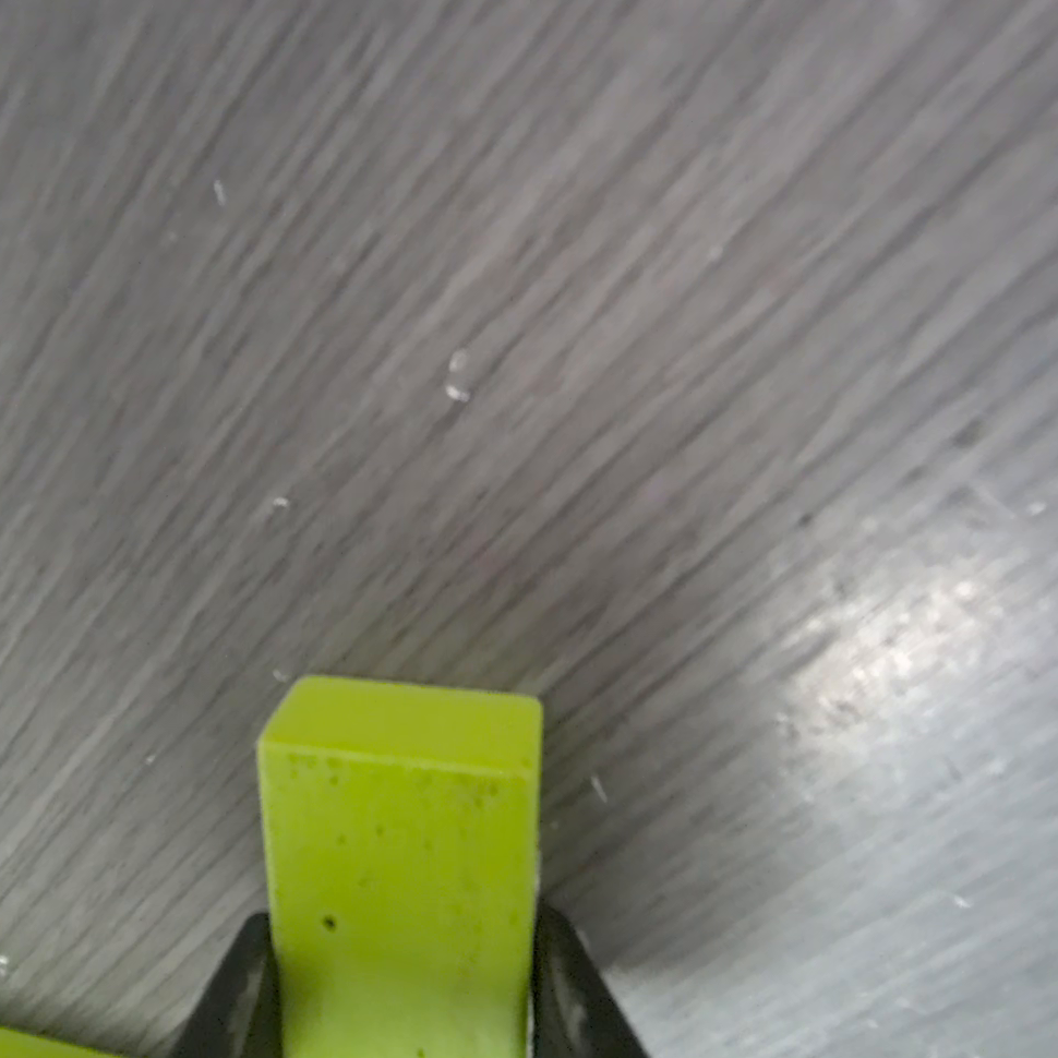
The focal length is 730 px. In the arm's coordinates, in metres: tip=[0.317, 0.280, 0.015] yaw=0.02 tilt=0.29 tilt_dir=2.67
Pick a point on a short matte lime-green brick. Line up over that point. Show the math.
Short matte lime-green brick: at (401, 832)
Spot straight below the gripper: (428, 946)
Offset right in the image ≈ 0.001 m
Offset up in the image ≈ 0.027 m
Image right, in the arm's axes = (cos(yaw), sin(yaw)) = (cos(0.02), sin(0.02)) = (1.000, 0.020)
Image up, in the arm's axes = (-sin(yaw), cos(yaw)) = (-0.020, 1.000)
Move = offset right · image right + offset up · image up = 0.001 · (1.000, 0.020) + 0.027 · (-0.020, 1.000) = (0.000, 0.027) m
Goal = tip + move = (0.317, 0.280) + (0.000, 0.027) = (0.317, 0.307) m
Distance to move = √(0.000² + 0.027²) = 0.027 m
Lined up before moving (within 0.02 m)? 0.027 ≥ 0.02, so no
